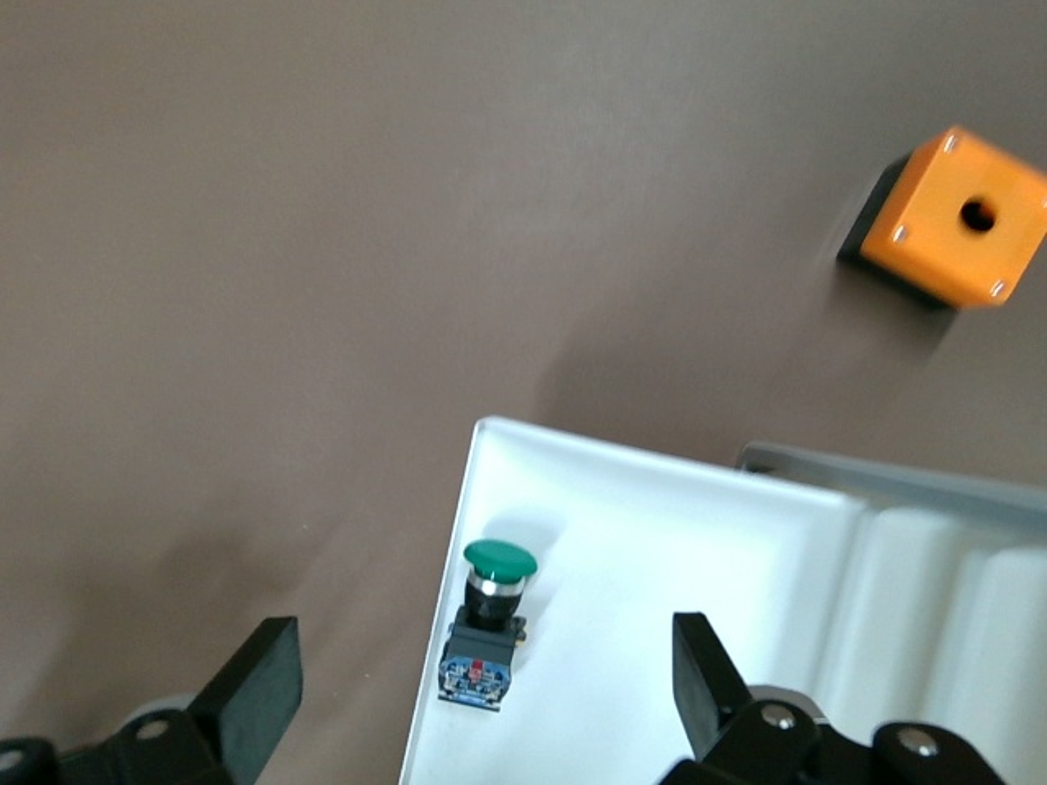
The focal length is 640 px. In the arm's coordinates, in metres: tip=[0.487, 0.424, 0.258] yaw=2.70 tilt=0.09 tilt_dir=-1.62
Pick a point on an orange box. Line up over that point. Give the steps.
Orange box: pixel (957, 228)
Going straight down, the gripper lands at: (515, 494)
Gap right in the image ≈ 0.251 m
Gap up in the image ≈ 0.143 m
Image right, in the arm's axes = (cos(yaw), sin(yaw)) = (cos(2.70), sin(2.70)) = (-0.904, 0.427)
Image up, in the arm's axes = (-sin(yaw), cos(yaw)) = (-0.427, -0.904)
Move = gap right * image right + gap up * image up = 0.251 * (-0.904, 0.427) + 0.143 * (-0.427, -0.904) = (-0.288, -0.022) m
Goal = tip + move = (0.487, 0.424) + (-0.288, -0.022) = (0.199, 0.402) m
Distance to move = sqrt((-0.288)^2 + (-0.022)^2) = 0.289 m
Already lined up (within 0.02 m)? 0.289 >= 0.02, so no
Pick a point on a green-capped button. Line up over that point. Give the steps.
Green-capped button: pixel (503, 563)
Going straight down, the gripper lands at: (515, 494)
Gap right in the image ≈ -0.005 m
Gap up in the image ≈ -0.027 m
Image right, in the arm's axes = (cos(yaw), sin(yaw)) = (cos(2.70), sin(2.70)) = (-0.904, 0.427)
Image up, in the arm's axes = (-sin(yaw), cos(yaw)) = (-0.427, -0.904)
Move = gap right * image right + gap up * image up = -0.005 * (-0.904, 0.427) + (-0.027) * (-0.427, -0.904) = (0.016, 0.022) m
Goal = tip + move = (0.487, 0.424) + (0.016, 0.022) = (0.503, 0.446) m
Distance to move = sqrt(0.016^2 + 0.022^2) = 0.027 m
Already lined up (within 0.02 m)? 0.027 >= 0.02, so no
